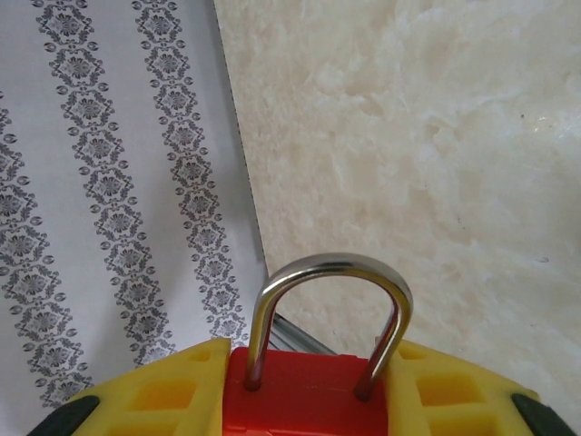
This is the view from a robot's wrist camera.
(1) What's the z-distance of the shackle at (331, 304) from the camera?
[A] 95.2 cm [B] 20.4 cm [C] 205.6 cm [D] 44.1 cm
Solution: [D] 44.1 cm
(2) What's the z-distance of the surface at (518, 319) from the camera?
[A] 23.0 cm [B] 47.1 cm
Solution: [A] 23.0 cm
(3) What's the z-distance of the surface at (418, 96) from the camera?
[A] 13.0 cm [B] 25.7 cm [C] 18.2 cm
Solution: [B] 25.7 cm
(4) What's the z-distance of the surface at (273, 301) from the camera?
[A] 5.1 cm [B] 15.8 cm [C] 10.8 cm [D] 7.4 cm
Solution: [D] 7.4 cm
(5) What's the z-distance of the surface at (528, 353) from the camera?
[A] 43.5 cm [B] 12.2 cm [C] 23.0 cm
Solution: [C] 23.0 cm
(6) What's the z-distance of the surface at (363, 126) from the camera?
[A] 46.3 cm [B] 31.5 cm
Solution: [B] 31.5 cm
